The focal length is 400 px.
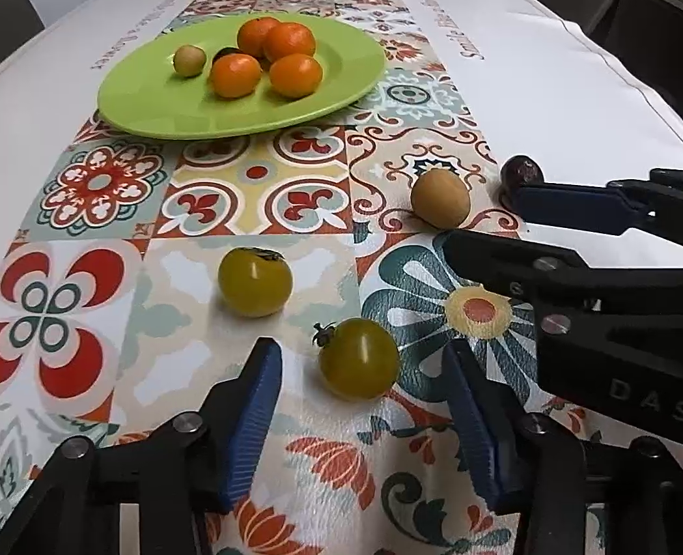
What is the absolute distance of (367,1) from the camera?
16.83 inches

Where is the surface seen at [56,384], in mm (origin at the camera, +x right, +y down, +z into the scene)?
(-121, 48, 134)

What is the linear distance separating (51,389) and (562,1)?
0.836 meters

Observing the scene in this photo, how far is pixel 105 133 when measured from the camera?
9.31 inches

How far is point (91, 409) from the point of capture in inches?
5.14

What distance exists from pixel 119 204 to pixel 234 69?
4.56 inches

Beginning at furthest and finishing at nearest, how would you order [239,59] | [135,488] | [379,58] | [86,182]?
[379,58], [239,59], [86,182], [135,488]

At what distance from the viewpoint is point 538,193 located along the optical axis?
6.07 inches

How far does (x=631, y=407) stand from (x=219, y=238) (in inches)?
6.81

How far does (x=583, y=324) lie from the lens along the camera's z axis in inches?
3.02

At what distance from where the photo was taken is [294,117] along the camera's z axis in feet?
0.687

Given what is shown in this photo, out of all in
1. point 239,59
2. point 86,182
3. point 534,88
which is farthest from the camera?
point 534,88

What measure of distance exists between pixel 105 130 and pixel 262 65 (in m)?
0.132

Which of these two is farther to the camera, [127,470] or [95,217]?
[95,217]

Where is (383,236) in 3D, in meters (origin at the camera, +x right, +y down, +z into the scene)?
(0.020, -0.019, 0.188)

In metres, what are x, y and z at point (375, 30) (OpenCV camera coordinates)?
(0.033, -0.252, 0.355)

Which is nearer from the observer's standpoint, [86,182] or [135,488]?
[135,488]

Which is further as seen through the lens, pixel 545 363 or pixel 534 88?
pixel 534 88

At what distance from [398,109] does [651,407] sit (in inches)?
9.63

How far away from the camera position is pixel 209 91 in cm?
25.7

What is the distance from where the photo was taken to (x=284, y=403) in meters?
0.139

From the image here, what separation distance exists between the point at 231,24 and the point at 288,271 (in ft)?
0.975

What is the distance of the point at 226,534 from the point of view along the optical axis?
11.0cm
